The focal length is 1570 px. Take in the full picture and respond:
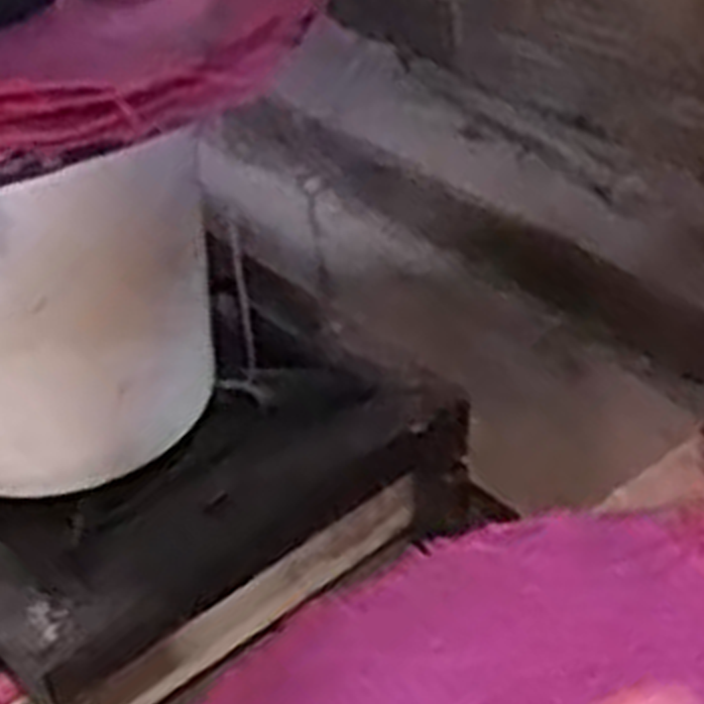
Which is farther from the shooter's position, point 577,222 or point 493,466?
point 493,466

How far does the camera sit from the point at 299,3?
0.72 m

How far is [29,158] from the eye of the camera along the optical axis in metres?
0.65

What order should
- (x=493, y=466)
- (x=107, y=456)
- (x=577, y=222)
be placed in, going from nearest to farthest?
(x=107, y=456) → (x=577, y=222) → (x=493, y=466)

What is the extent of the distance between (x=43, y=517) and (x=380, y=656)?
27.2 centimetres

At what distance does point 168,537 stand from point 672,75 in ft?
1.68

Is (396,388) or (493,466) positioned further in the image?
(493,466)

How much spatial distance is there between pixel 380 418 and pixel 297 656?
0.24 metres

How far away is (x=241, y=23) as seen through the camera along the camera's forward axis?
706mm

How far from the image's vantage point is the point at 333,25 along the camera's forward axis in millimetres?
1294

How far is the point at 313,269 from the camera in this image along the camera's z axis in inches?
51.69

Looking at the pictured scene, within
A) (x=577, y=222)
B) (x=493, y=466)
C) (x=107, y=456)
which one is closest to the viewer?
(x=107, y=456)

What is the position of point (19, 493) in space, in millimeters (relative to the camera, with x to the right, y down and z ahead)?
(-185, 78, 864)

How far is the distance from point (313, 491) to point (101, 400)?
0.14 metres

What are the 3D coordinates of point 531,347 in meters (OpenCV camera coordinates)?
(0.135, -0.002, 1.199)

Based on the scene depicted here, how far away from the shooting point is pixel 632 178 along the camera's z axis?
44.40 inches

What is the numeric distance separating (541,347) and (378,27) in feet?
0.98

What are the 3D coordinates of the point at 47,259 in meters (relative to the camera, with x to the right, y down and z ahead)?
(-0.149, -0.045, 0.770)

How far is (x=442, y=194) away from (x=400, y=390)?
326 millimetres

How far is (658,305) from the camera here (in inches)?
43.08

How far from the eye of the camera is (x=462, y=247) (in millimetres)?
1209

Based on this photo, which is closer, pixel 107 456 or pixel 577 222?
pixel 107 456

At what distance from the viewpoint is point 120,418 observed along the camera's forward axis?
0.85 metres
